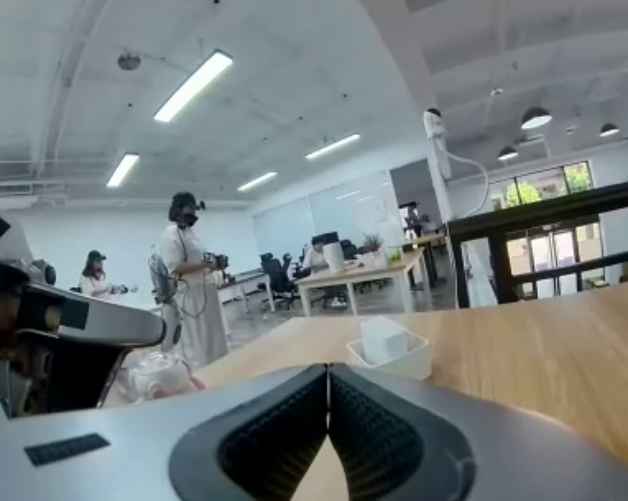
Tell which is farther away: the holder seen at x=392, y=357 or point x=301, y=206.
point x=301, y=206
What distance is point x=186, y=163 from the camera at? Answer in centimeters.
532.6
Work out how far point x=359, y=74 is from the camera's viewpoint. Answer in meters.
3.648
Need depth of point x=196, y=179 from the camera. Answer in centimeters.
584.6
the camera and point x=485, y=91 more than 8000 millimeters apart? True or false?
False.
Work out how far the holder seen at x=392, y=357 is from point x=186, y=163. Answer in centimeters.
622.9
